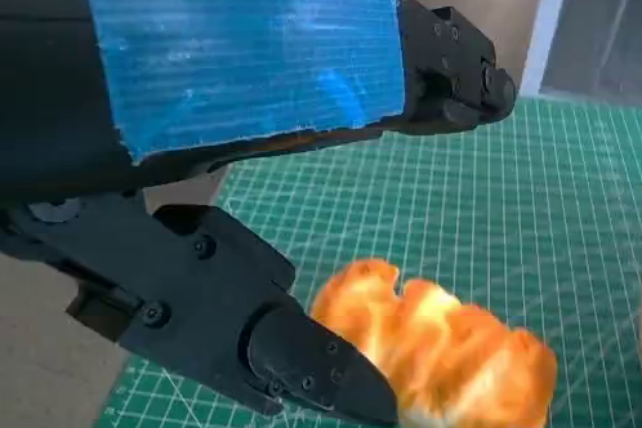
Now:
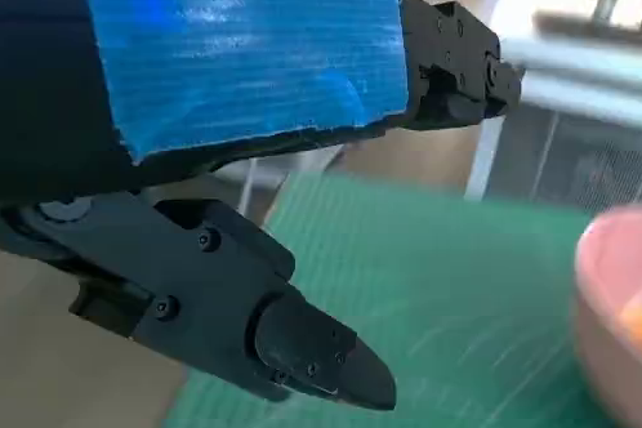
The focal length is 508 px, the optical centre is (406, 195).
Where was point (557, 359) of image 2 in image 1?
[618, 351]
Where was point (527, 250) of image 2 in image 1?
[586, 176]
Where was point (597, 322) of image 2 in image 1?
out of view
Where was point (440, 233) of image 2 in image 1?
[465, 158]
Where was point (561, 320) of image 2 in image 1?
[628, 287]
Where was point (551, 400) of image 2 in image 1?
[605, 421]
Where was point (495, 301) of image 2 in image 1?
[535, 260]
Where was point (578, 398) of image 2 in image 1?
out of view
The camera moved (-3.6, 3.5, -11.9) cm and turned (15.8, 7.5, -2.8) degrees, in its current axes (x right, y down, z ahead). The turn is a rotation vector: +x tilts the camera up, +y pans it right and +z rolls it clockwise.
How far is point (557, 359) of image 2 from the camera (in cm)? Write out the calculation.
In image 1: (618, 351)
Lens distortion: small
Without the rotation = (618, 351) rotated by (-15.8, -7.5, 2.8) degrees = (554, 521)
Shift in y = 521 - 359 = 162 px
Pixels from centre = 521 - 195 = 326 px
Depth = (focal length * move down - pixels from centre * move ahead) / shift = (508 * 3.5 - 326 * (-11.9)) / 162 = (1778 - (-3879.4)) / 162 = 5657.4 / 162 = 34.9 cm
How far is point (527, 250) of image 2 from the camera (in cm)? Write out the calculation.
In image 1: (586, 176)
Lens distortion: small
Without the rotation = (586, 176) rotated by (-15.8, -7.5, 2.8) degrees = (515, 324)
Shift in y = 324 - 250 = 74 px
Pixels from centre = 324 - 195 = 129 px
Depth = (focal length * move down - pixels from centre * move ahead) / shift = (508 * 3.5 - 129 * (-11.9)) / 74 = (1778 - (-1535.1)) / 74 = 3313.1 / 74 = 44.8 cm
